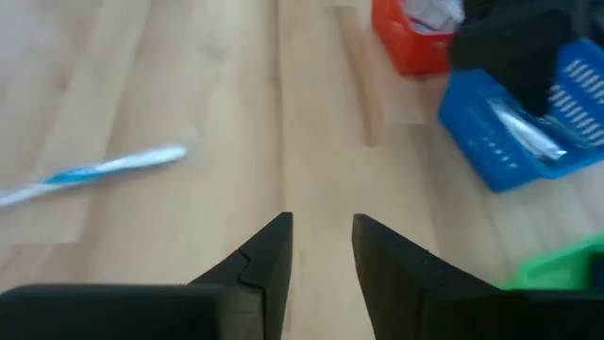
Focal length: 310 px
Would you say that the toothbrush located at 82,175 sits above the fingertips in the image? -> Yes.
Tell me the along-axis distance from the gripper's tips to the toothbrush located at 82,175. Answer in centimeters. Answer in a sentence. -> The axial distance from the jaws to the toothbrush located at 82,175 is 10 cm.
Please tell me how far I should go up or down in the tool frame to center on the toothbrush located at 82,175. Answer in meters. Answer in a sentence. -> The gripper's vertical error to the toothbrush located at 82,175, expressed in its own frame, is 0.02 m down.
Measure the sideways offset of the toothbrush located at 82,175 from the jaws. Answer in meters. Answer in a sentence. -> Laterally, the toothbrush located at 82,175 lies away from the gripper tips by 0.16 m to the left.
